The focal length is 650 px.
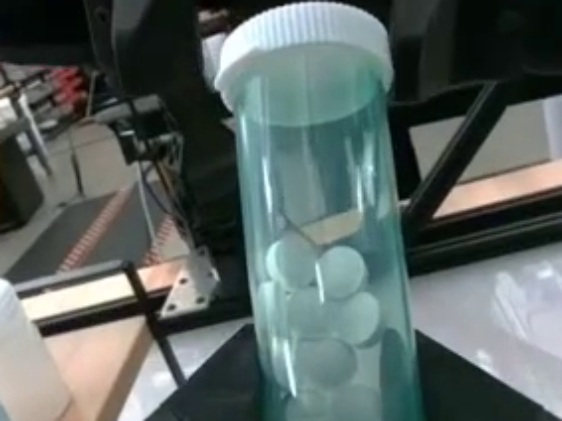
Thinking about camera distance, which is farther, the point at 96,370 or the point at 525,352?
the point at 525,352

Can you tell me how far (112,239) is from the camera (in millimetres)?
3343

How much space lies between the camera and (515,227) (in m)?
0.563

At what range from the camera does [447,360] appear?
0.089m

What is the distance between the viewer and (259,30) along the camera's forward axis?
0.325 ft

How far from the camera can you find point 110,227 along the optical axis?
11.566ft

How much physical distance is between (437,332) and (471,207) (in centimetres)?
18.8

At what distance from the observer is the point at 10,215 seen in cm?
403.8

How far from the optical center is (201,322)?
23.83 inches

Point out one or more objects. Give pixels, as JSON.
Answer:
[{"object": "clear greenish bottle", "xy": [326, 277]}]

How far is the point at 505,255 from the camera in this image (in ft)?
1.831

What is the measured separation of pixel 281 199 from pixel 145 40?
47 mm

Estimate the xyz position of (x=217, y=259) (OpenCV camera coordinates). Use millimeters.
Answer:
(-60, 46, 606)

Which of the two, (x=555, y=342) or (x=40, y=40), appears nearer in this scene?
(x=40, y=40)

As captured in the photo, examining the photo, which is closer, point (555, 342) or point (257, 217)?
point (257, 217)

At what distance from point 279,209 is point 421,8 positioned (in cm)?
4.4

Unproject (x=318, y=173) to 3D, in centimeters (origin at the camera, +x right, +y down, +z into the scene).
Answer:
(0.6, -0.5, 9.6)
